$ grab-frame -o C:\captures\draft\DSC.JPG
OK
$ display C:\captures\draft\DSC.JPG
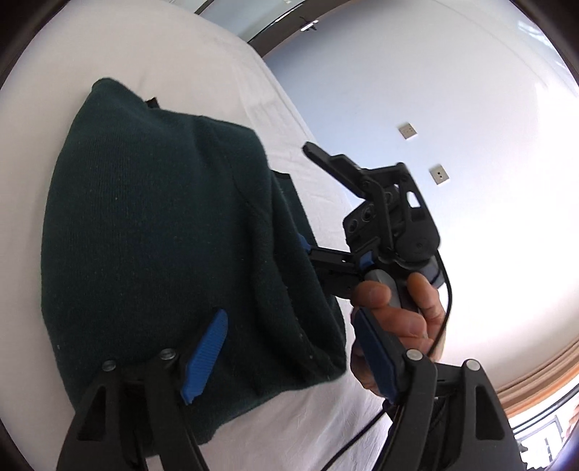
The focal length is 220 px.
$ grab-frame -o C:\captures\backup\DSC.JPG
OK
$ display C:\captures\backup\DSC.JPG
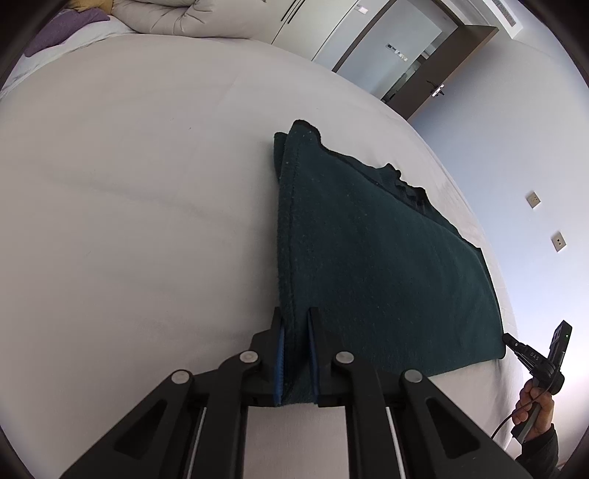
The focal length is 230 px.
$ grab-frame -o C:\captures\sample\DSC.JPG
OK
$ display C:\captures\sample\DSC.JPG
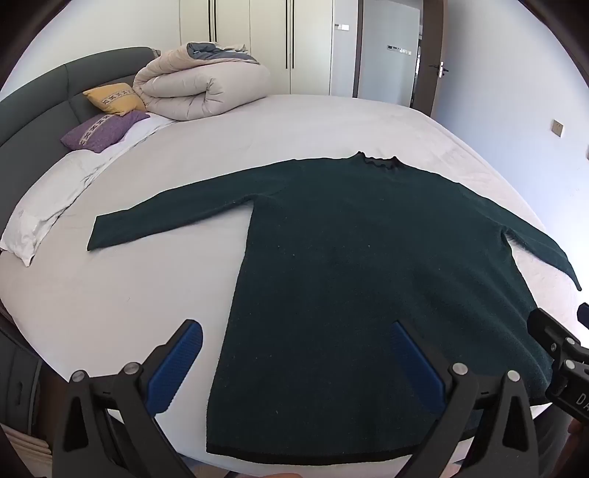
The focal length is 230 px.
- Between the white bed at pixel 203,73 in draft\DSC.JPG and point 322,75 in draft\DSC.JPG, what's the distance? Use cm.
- About 127.2 cm, straight-line.
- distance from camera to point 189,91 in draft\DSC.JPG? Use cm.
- It's roughly 23.7 cm from the lens.
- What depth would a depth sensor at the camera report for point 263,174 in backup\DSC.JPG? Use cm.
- That's 18.1 cm.
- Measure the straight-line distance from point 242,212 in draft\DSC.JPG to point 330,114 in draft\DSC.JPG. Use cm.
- Just about 131.7 cm.
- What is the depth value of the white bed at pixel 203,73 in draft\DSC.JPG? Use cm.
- Its depth is about 28.7 cm.
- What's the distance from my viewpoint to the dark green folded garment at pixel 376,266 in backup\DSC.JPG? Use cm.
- Roughly 16.1 cm.
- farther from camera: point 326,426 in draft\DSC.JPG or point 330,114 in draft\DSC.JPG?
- Point 330,114 in draft\DSC.JPG is the farther one.
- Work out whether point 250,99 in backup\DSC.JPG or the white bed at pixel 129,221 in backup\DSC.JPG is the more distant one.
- I think point 250,99 in backup\DSC.JPG.
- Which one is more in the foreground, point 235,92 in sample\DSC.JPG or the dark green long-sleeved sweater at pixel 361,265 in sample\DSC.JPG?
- Looks like the dark green long-sleeved sweater at pixel 361,265 in sample\DSC.JPG.
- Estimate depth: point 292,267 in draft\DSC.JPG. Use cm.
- Looks like 16.8 cm.
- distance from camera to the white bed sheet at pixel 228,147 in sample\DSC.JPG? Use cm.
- Somewhere near 53.0 cm.
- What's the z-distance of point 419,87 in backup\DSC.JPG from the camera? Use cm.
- 137.2 cm, roughly.
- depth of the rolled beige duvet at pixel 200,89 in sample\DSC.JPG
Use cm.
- 76.1 cm.
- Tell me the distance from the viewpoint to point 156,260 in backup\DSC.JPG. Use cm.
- Close to 10.6 cm.
